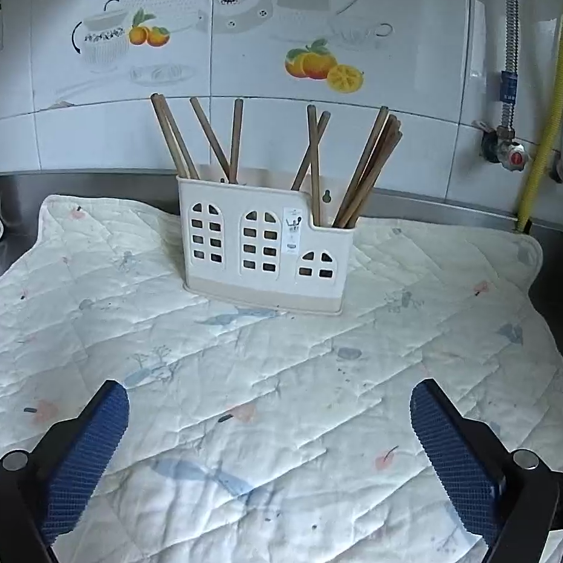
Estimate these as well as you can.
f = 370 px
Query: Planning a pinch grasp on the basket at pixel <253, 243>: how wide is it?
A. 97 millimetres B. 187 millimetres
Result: B
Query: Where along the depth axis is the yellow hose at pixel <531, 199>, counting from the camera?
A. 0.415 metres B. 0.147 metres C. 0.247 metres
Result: A
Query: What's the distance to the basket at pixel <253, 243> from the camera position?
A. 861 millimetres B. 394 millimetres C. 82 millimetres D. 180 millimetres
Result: B
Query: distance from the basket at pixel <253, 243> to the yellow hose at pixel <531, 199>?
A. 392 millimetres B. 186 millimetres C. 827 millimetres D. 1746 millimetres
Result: A
